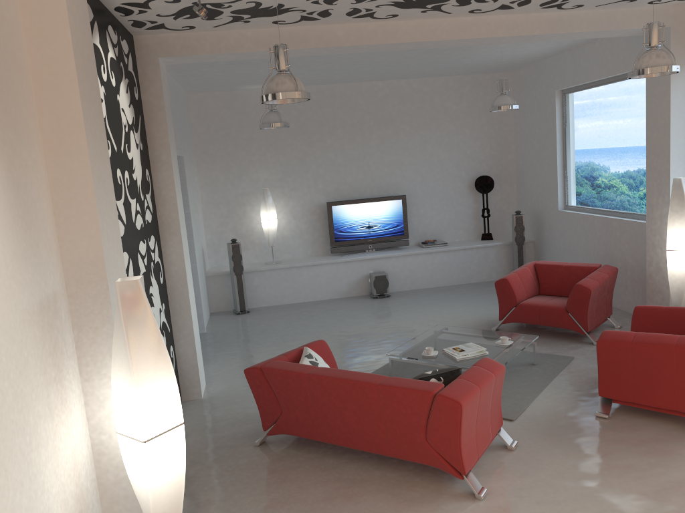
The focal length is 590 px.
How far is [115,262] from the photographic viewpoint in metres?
3.11

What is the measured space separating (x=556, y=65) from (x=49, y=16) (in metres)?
7.73

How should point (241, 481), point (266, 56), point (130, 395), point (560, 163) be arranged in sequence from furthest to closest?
1. point (560, 163)
2. point (266, 56)
3. point (241, 481)
4. point (130, 395)

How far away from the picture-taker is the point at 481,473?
4.14m

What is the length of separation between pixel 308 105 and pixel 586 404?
665 cm

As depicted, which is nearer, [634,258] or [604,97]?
[634,258]

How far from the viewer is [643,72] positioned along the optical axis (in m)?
4.73

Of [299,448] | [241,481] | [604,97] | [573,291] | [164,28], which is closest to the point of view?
[241,481]

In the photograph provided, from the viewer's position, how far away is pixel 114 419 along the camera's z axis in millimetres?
2791

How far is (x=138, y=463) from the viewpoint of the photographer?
8.98ft

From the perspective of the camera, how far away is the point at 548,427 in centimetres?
472

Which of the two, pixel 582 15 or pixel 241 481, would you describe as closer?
pixel 241 481

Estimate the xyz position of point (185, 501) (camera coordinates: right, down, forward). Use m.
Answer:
(-1.08, 1.69, 4.10)

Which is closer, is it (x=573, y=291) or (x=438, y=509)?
(x=438, y=509)

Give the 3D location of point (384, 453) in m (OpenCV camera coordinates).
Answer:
(0.29, 1.39, 4.17)

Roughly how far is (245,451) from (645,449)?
3.00 metres

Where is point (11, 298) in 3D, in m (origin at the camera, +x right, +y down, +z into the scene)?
(-1.28, 0.16, 2.29)

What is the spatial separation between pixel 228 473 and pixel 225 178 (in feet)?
20.6

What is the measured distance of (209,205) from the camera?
32.4 ft

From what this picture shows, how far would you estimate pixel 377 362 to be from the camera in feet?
21.5

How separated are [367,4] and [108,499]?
162 inches

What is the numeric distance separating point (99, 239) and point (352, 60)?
5.55 metres

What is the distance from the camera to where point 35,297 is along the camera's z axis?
8.25 feet
